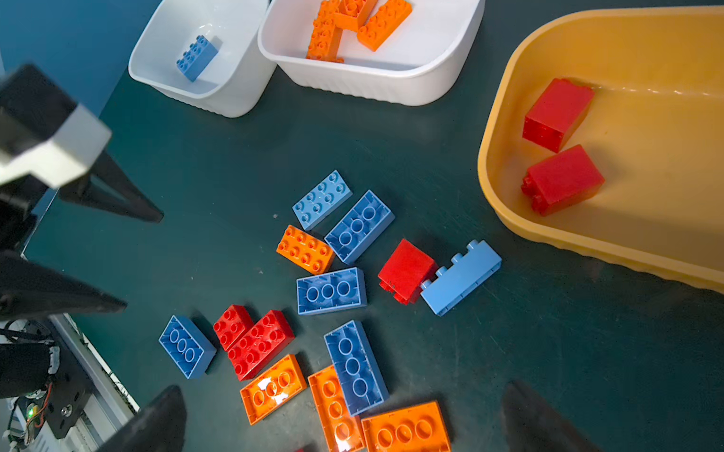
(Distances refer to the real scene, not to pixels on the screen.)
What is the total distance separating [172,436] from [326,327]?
0.767 ft

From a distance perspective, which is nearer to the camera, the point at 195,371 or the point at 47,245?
the point at 195,371

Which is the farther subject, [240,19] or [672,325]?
[240,19]

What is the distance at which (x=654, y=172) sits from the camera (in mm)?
270

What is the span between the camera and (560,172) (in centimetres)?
26.2

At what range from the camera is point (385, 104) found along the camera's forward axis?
37.0 centimetres

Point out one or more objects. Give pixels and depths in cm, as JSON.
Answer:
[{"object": "green table", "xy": [617, 375], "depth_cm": 24.0}, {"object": "smaller-looking white plastic tub", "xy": [233, 99], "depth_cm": 39.9}, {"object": "yellow plastic tub", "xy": [498, 119], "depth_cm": 25.9}]

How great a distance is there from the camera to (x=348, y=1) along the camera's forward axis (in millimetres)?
397

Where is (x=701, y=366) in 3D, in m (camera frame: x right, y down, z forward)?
(0.219, 0.086, 0.229)

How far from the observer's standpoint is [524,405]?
87 millimetres

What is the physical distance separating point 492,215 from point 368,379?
173mm

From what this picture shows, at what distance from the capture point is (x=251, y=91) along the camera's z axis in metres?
0.41

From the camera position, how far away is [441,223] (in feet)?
1.02

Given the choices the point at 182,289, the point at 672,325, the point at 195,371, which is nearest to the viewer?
the point at 672,325

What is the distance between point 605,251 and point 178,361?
0.40 metres

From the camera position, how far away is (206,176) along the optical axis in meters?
0.43

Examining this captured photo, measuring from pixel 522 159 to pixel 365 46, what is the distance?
228 mm

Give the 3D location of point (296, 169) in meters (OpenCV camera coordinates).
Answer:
(-0.081, -0.064, 0.382)
